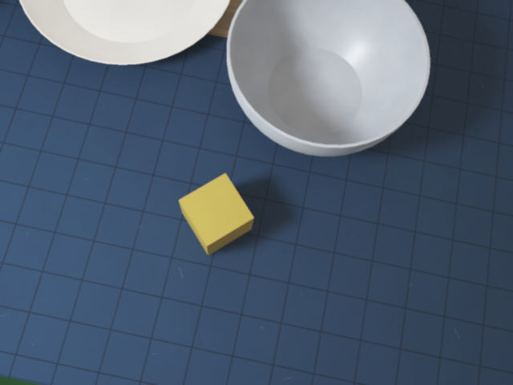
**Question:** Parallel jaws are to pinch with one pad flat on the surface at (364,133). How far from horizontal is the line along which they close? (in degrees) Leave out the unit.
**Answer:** 42

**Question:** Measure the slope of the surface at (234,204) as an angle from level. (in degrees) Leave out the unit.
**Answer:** 0

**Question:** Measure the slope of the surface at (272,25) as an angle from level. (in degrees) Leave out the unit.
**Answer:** 55

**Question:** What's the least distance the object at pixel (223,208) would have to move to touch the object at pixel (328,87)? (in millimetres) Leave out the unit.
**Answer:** 45

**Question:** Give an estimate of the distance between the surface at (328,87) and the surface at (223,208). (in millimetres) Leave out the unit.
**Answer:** 162

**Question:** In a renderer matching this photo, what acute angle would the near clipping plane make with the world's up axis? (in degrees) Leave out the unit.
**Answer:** 74

